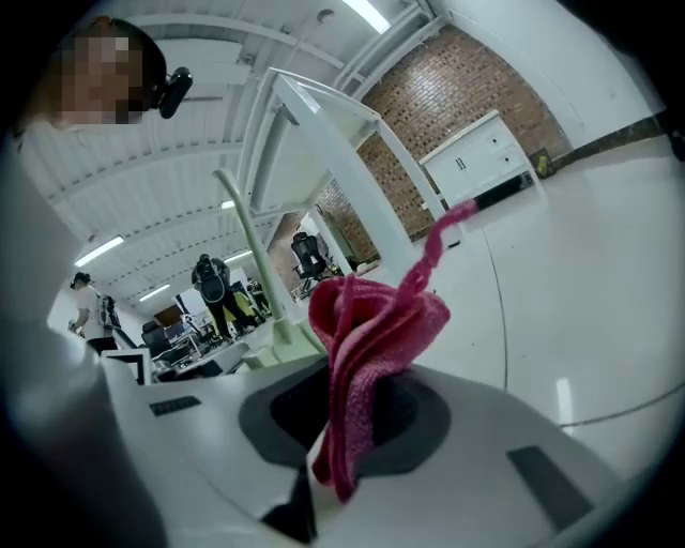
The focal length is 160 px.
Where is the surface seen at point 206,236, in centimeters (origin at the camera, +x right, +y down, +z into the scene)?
(-389.2, -104.6, 356.7)

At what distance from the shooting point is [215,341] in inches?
136.24

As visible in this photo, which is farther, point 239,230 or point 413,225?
point 239,230

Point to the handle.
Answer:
[252,252]

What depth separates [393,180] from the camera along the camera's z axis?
213.9cm

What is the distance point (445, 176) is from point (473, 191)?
12.60 inches

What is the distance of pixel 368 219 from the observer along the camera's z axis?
0.955 feet

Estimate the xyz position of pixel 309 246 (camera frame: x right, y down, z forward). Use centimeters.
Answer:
(-67.4, -49.1, 285.6)

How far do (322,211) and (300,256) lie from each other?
936 millimetres

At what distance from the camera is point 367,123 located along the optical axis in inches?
23.91

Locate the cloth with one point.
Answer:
[368,332]

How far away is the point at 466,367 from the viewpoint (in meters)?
0.13

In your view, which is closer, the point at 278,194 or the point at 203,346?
the point at 278,194

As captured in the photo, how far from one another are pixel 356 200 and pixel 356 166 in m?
0.07

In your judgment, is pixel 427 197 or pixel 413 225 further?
pixel 413 225

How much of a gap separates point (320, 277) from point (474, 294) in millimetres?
3008

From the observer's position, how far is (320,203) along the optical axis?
3.25 m

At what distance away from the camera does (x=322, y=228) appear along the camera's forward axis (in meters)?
1.14

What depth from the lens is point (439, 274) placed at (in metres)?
0.41
